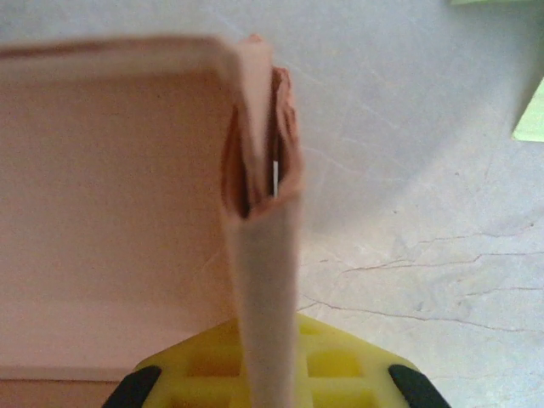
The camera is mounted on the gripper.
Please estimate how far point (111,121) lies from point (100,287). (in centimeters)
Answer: 5.4cm
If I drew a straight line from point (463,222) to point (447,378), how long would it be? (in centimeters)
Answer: 7.6cm
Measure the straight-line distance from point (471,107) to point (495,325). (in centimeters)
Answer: 9.1cm
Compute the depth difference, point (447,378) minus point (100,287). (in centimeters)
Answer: 3.4cm
